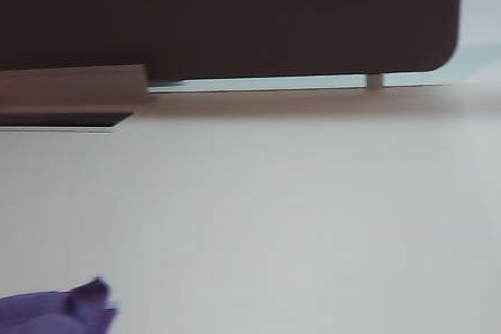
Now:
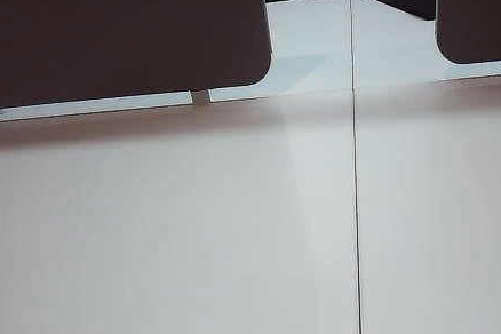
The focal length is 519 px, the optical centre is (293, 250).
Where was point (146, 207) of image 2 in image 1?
[320, 184]
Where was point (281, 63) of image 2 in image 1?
[465, 51]
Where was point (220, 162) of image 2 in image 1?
[394, 147]
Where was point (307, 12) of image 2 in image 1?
out of view
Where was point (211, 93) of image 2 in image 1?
[385, 77]
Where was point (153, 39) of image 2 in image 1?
[338, 19]
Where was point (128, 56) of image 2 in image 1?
[310, 35]
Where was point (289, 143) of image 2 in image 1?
[470, 133]
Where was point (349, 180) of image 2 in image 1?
out of view
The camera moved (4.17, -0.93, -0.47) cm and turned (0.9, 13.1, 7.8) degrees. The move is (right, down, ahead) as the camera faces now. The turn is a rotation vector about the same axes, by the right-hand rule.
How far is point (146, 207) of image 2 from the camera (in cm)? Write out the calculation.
In image 1: (320, 184)
Lens distortion: small
Corrected for the turn = (320, 184) rotated by (-0.9, -13.1, -7.8) degrees = (192, 196)
Parallax in x = 192 - 146 = 46 px
Pixels from centre = 192 - 293 = -101 px
Depth = (focal length * move right - pixels from centre * move ahead) / parallax = (519 * 4.17 - (-101) * (-0.47)) / 46 = (2164.23 - 47.47) / 46 = 2116.76 / 46 = 46.0 cm
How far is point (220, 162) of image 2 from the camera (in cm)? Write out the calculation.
In image 1: (394, 147)
Lens distortion: small
Corrected for the turn = (394, 147) rotated by (-0.9, -13.1, -7.8) degrees = (260, 152)
Parallax in x = 260 - 220 = 40 px
Pixels from centre = 260 - 293 = -33 px
Depth = (focal length * move right - pixels from centre * move ahead) / parallax = (519 * 4.17 - (-33) * (-0.47)) / 40 = (2164.23 - 15.51) / 40 = 2148.72 / 40 = 53.7 cm
